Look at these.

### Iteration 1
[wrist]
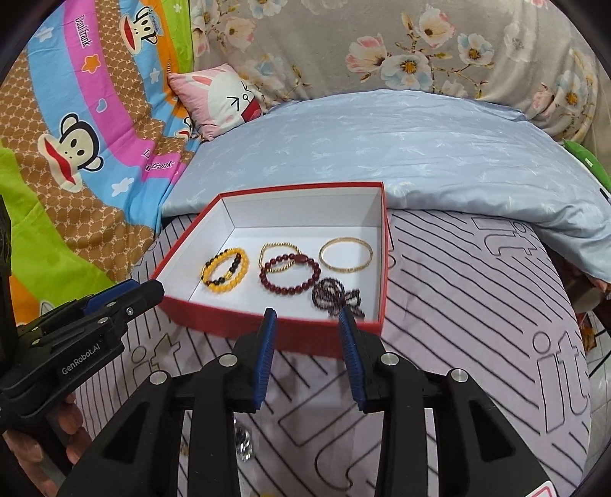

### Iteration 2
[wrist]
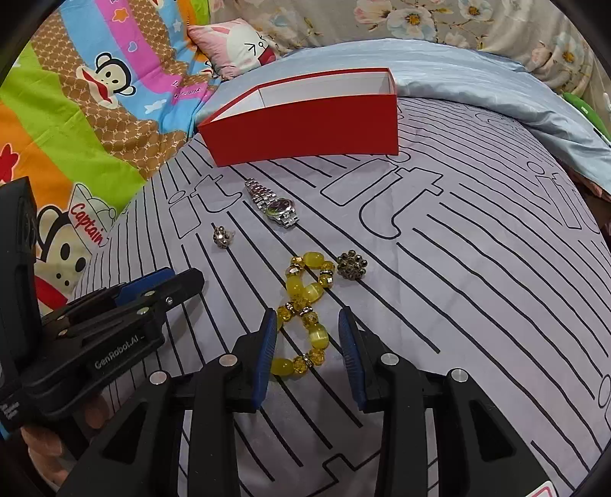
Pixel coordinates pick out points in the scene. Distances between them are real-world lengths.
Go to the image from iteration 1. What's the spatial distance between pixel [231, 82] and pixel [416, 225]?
The distance is about 0.954 meters.
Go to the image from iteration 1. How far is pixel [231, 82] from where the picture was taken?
Roughly 0.756 meters.
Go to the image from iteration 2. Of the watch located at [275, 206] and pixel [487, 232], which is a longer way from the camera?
Farther: the watch located at [275, 206]
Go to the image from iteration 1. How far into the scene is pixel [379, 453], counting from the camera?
It's 0.121 meters away.
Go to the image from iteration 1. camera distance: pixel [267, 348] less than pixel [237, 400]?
No
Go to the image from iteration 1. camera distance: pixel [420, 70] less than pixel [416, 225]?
No
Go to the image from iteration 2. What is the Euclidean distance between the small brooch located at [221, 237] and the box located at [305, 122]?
It comes to 0.137 meters.
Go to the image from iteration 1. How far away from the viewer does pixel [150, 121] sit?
It's about 0.545 meters away.
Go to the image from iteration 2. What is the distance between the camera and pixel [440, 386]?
Looks like 0.065 meters.
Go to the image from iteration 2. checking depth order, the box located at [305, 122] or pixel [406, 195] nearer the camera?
Should be pixel [406, 195].
